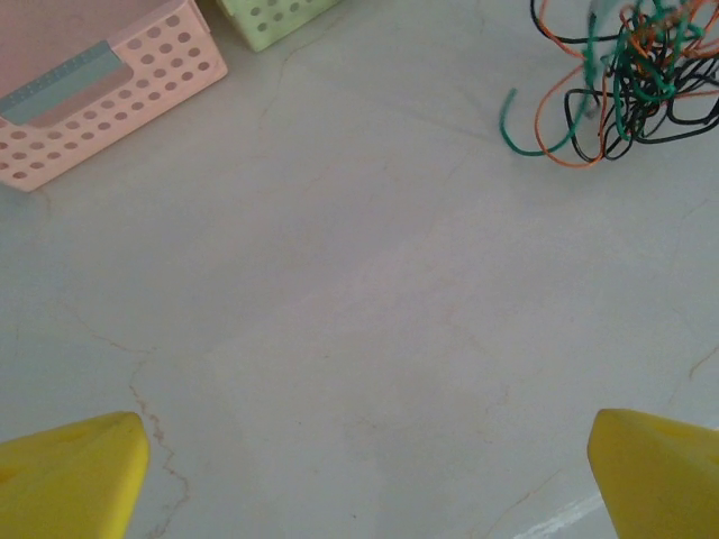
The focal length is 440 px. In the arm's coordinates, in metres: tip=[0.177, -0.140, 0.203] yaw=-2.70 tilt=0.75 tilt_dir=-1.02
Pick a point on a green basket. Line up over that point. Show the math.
Green basket: pixel (263, 21)
Going straight down, the gripper lands at: (399, 414)
Gap right in the image: about -0.093 m
Gap up in the image: about 0.284 m
Image right, in the arm's axes = (cos(yaw), sin(yaw)) = (cos(-2.70), sin(-2.70)) = (-0.904, -0.427)
Image up, in the arm's axes = (-sin(yaw), cos(yaw)) = (0.427, -0.904)
Move = gap right * image right + gap up * image up = -0.093 * (-0.904, -0.427) + 0.284 * (0.427, -0.904) = (0.205, -0.217) m
Goal = tip + move = (0.177, -0.140) + (0.205, -0.217) = (0.382, -0.357) m
Distance to move = sqrt(0.205^2 + (-0.217)^2) = 0.299 m
Lined up to begin with (within 0.02 m)? 0.299 >= 0.02, so no
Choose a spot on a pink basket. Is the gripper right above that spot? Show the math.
Pink basket: pixel (169, 53)
Going straight down, the gripper lands at: (399, 414)
Gap right in the image: about -0.150 m
Gap up in the image: about 0.240 m
Image right, in the arm's axes = (cos(yaw), sin(yaw)) = (cos(-2.70), sin(-2.70)) = (-0.904, -0.427)
Image up, in the arm's axes = (-sin(yaw), cos(yaw)) = (0.427, -0.904)
Move = gap right * image right + gap up * image up = -0.150 * (-0.904, -0.427) + 0.240 * (0.427, -0.904) = (0.238, -0.153) m
Goal = tip + move = (0.177, -0.140) + (0.238, -0.153) = (0.415, -0.293) m
Distance to move = sqrt(0.238^2 + (-0.153)^2) = 0.283 m
Lined up (within 0.02 m)? 0.283 >= 0.02, so no
